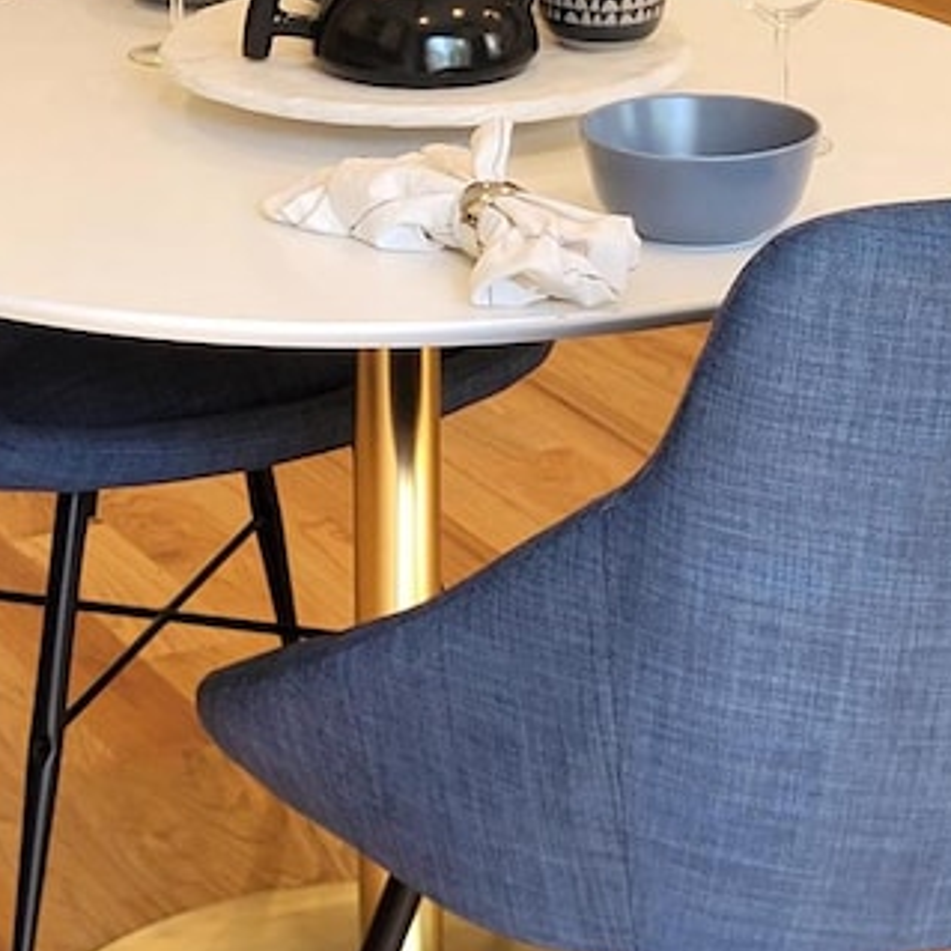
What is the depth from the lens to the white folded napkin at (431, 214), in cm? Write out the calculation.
Edges: (330, 168), (626, 292)
Real span across the line of sight ~ 17.7 cm
Span in pixels = sqrt((626 - 330)**2 + (292 - 168)**2) = 321 px
Focal length ~ 3170 px
Distance from the camera = focal length * real span / span in pixels = 3170 * 17.7 / 321 = 174.8 cm
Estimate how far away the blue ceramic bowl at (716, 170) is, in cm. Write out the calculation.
Edges: (582, 146), (819, 146)
Real span across the line of sight ~ 13.1 cm
Span in pixels = 819 - 582 = 237 px
Distance from the camera = focal length * real span / span in pixels = 3170 * 13.1 / 237 = 175.2 cm
